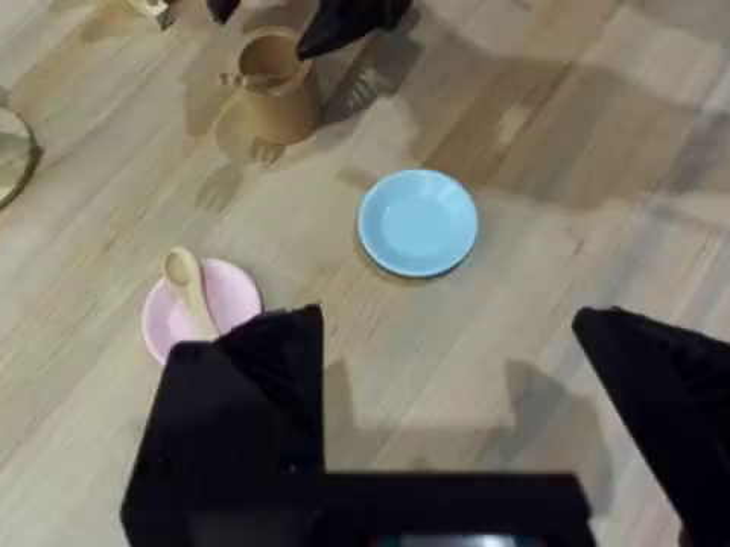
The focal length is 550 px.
Measured from the camera, the point at [187, 389] is twelve centimetres away.
The point at [130, 205] has a depth from the camera of forty centimetres.
As for the pink plate at [224, 297] and the point at [405, 50], the farther away is the point at [405, 50].
From the lens, the point at [668, 360] is about fifteen centimetres away.
distance from the point at [158, 242] to the pink plate at [224, 297] is roughly seven centimetres
The Euclidean distance from the point at [405, 50] to the point at [571, 252] measures twenty centimetres.
The estimated depth of the point at [548, 135] from the camera is forty-one centimetres.
